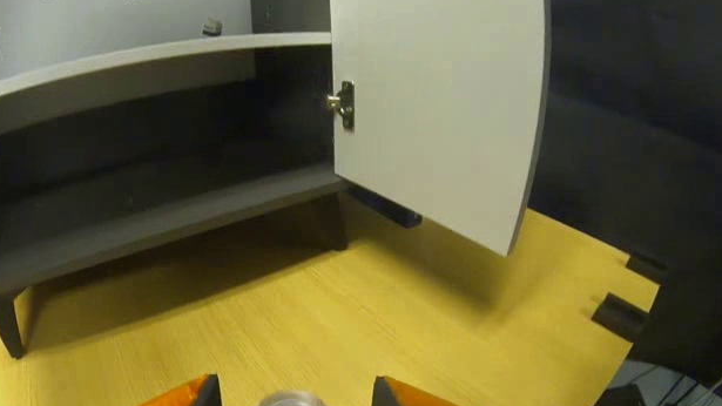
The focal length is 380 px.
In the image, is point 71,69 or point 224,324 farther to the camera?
point 224,324

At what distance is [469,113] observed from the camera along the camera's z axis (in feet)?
0.940

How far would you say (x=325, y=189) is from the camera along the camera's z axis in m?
0.414

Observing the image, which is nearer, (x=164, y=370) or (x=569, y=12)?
(x=164, y=370)

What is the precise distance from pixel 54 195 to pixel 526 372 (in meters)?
0.597

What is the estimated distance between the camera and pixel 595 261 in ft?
1.615

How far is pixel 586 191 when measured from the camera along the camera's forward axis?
3.066 feet

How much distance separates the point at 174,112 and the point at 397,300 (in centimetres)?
44.4

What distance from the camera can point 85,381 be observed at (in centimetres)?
24.0

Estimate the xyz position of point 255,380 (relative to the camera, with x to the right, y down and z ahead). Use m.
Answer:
(-0.087, 0.175, 0.281)

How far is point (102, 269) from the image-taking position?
1.318 feet

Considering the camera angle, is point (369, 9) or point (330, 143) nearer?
point (369, 9)

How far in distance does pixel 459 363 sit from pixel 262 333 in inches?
7.66

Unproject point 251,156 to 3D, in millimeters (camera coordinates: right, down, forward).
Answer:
(-146, -73, 491)

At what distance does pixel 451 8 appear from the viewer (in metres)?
0.266

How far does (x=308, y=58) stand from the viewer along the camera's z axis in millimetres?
437

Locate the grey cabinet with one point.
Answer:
(115, 68)

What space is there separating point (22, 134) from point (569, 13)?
130.5cm
